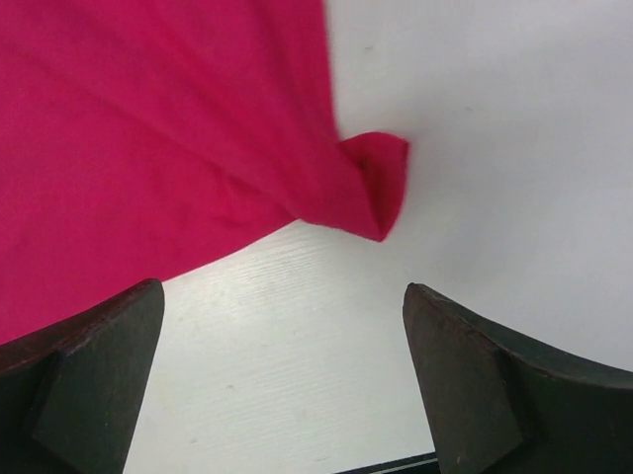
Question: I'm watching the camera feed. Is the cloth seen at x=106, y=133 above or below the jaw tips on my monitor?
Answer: Above.

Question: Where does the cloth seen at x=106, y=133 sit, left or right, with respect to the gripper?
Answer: Left.

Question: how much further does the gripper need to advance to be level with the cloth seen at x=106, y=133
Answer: Roughly 13.1 centimetres.

